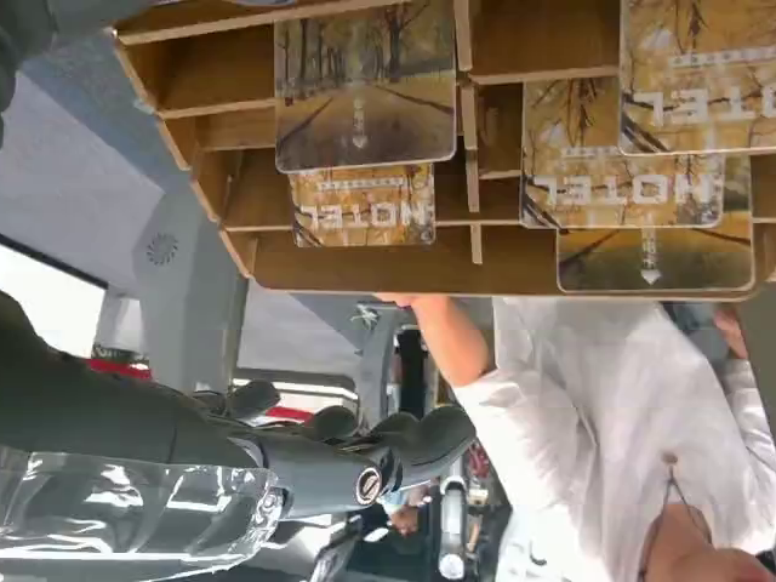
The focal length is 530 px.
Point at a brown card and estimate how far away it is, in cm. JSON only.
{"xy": [363, 206], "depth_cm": 18.9}
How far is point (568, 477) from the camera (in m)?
0.78
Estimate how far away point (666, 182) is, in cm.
15.0
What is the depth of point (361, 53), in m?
0.15
